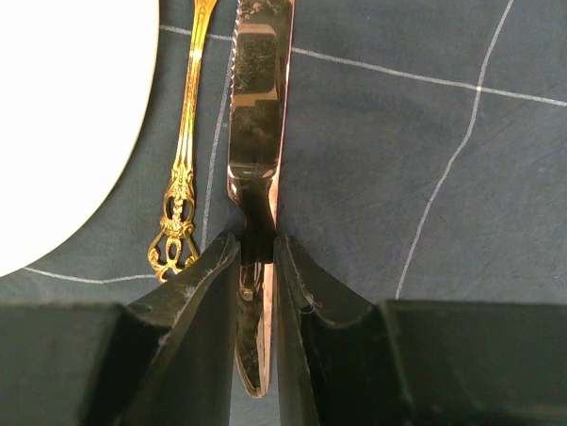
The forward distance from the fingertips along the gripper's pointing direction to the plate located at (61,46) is 2.7 cm.
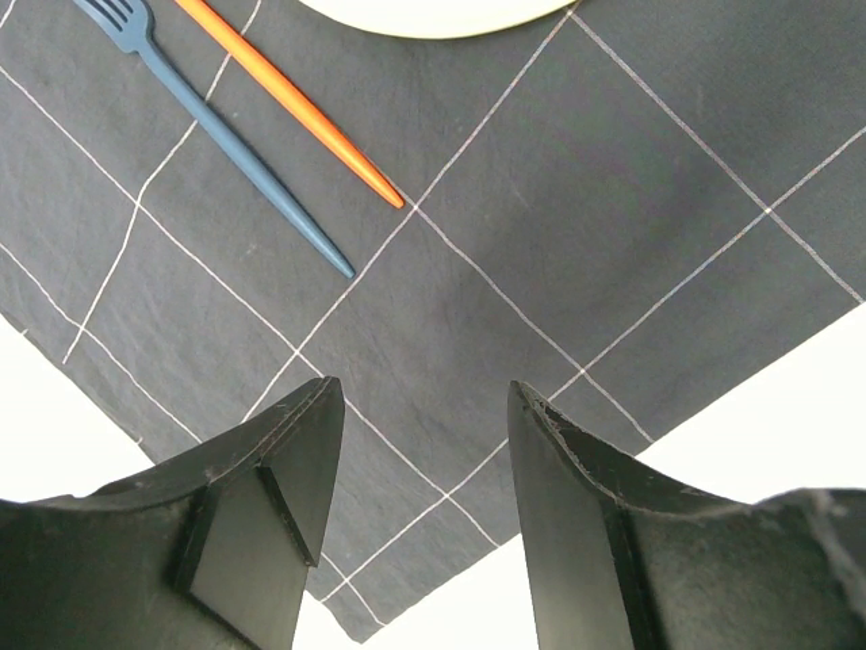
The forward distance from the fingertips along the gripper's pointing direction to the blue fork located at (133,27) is 15.4 cm.
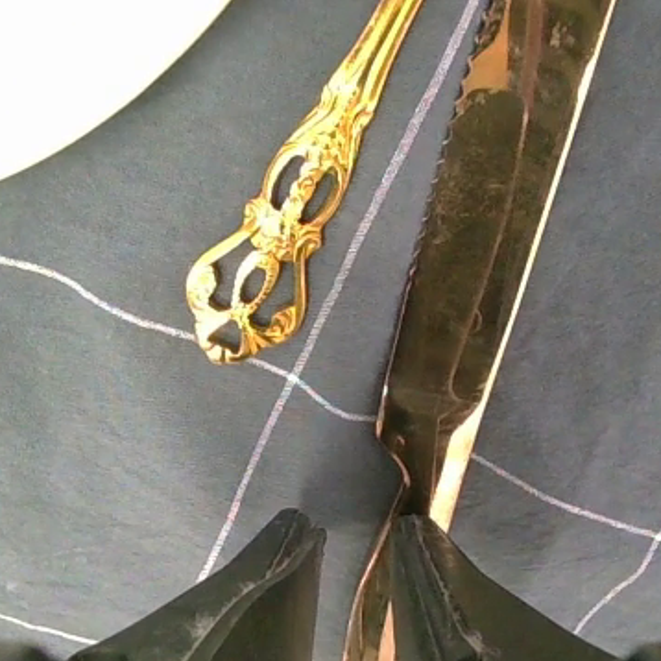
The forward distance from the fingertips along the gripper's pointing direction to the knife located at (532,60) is 2.6 cm.
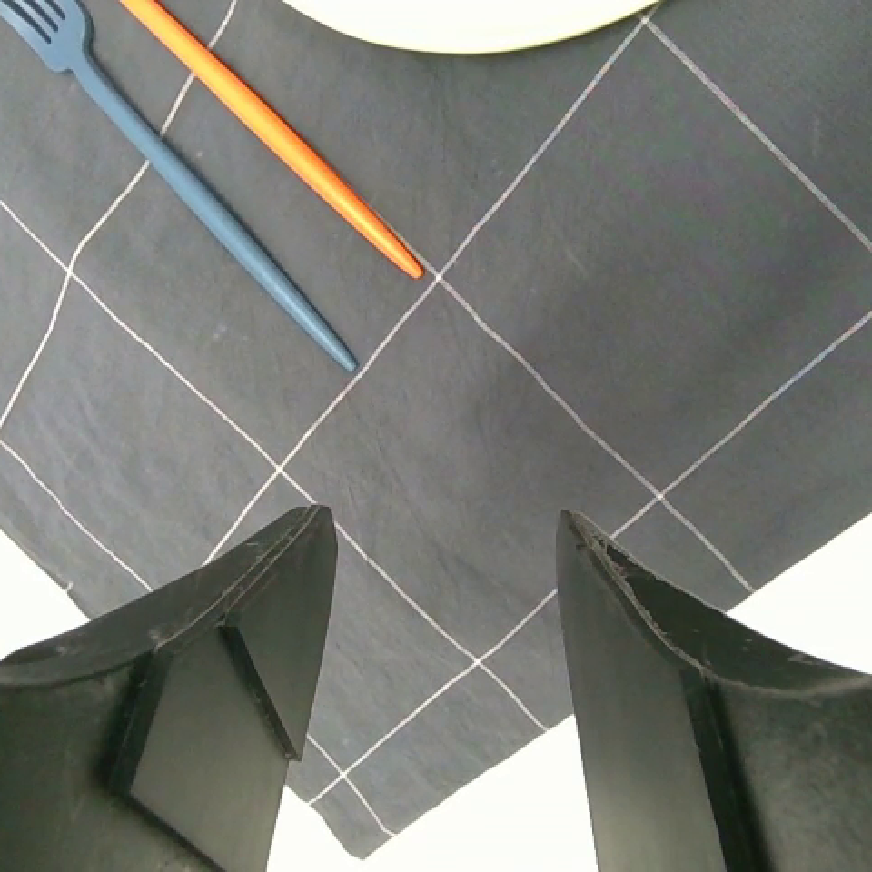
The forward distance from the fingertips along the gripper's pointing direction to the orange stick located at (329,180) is 11.3 cm.
